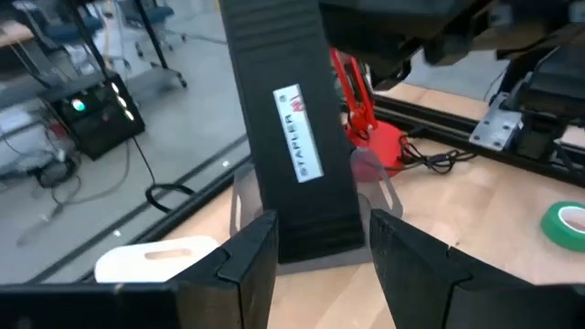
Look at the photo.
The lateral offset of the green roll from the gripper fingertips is 32 cm to the right.
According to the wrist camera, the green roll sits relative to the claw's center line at 13 cm down.
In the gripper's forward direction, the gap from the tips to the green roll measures 22 cm.
